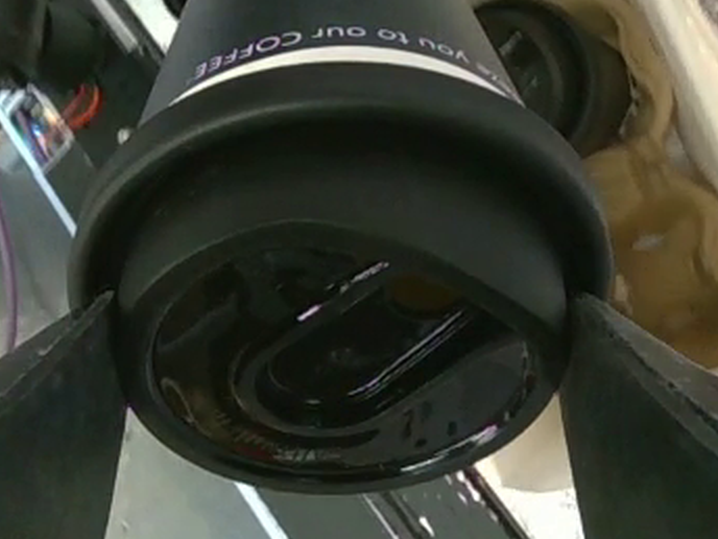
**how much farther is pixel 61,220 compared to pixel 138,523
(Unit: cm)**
55.7 centimetres

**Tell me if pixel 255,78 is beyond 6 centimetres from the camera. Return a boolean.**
true

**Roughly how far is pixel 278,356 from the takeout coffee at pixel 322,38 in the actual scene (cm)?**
5.0 centimetres

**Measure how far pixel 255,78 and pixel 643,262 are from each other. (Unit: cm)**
38.9 centimetres

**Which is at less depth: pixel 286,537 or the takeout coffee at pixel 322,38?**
the takeout coffee at pixel 322,38

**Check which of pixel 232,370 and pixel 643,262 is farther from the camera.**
pixel 643,262

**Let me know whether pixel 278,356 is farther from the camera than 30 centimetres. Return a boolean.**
false

